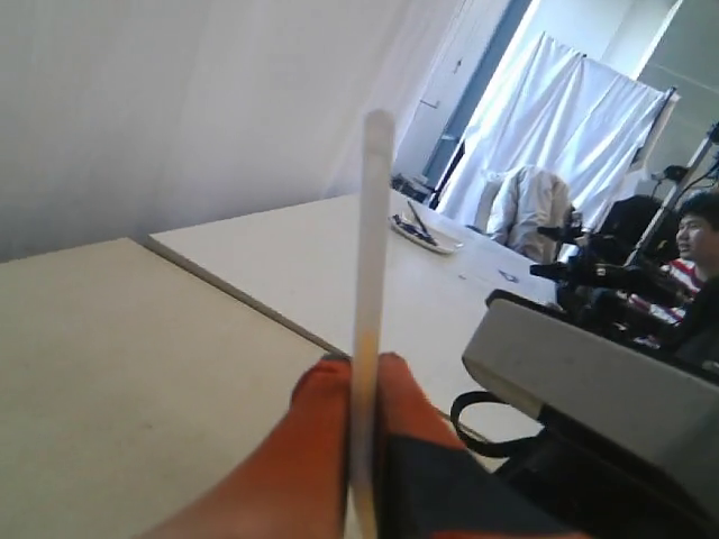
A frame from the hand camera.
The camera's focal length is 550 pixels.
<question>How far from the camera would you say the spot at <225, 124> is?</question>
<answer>91.5 centimeters</answer>
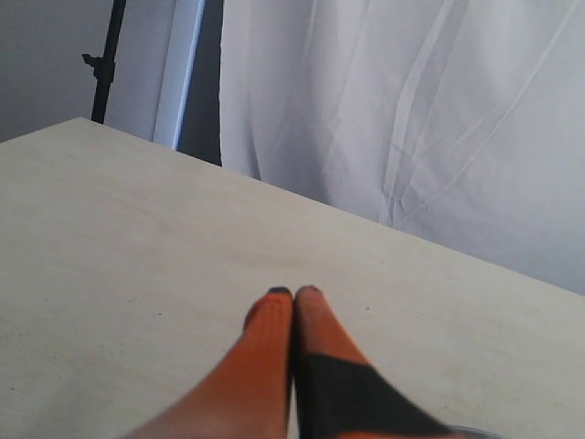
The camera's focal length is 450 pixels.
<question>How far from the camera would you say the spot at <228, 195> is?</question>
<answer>60.6 centimeters</answer>
